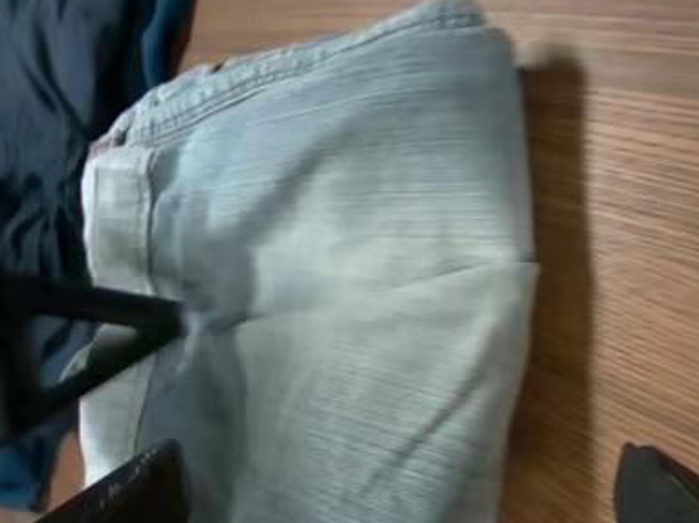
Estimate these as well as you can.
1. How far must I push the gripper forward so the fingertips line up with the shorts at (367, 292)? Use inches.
approx. 4.4 in
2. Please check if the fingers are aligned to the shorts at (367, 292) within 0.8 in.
no
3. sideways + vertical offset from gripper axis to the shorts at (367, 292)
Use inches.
left by 0.7 in, down by 1.1 in
